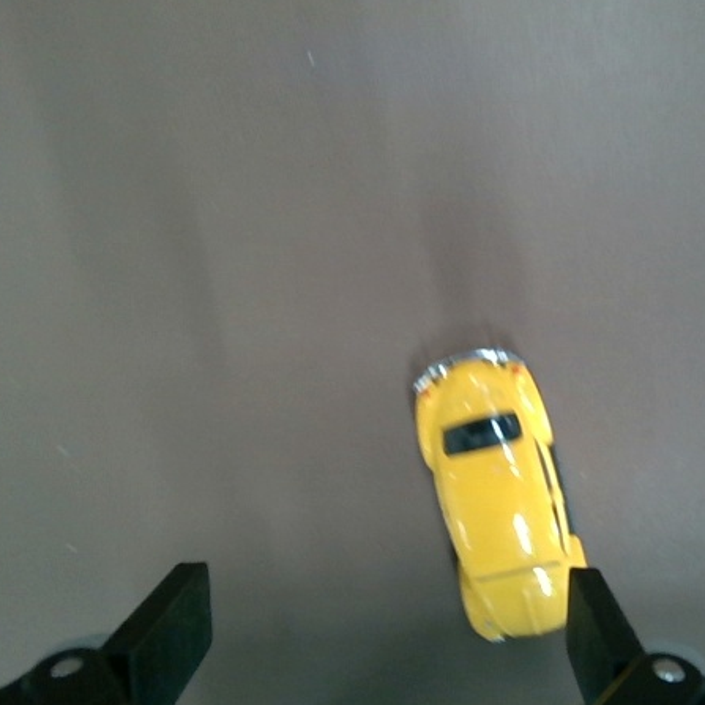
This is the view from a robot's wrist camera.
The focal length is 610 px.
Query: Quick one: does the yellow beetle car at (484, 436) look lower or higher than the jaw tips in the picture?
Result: Higher.
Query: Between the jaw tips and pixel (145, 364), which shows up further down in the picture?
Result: The jaw tips.
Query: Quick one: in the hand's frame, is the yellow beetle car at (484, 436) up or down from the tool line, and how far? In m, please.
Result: Up: 0.029 metres.
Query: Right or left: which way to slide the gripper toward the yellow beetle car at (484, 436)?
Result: Right.
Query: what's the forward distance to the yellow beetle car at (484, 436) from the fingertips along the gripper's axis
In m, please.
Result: 0.043 metres.
